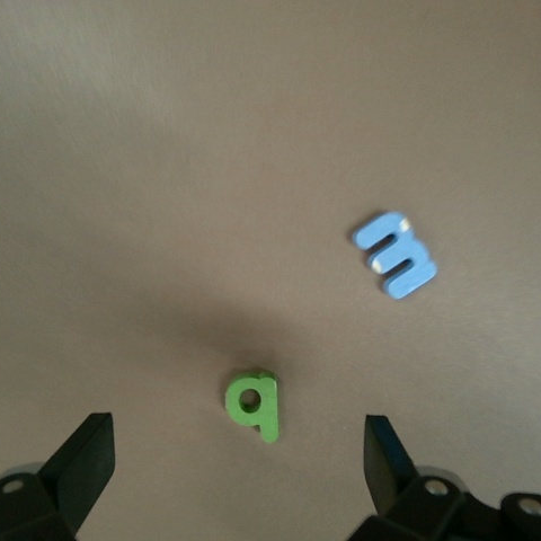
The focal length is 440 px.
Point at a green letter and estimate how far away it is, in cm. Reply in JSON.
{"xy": [260, 416], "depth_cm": 20.1}
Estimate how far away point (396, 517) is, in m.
0.090
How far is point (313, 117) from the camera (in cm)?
19.3
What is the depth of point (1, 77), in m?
0.189
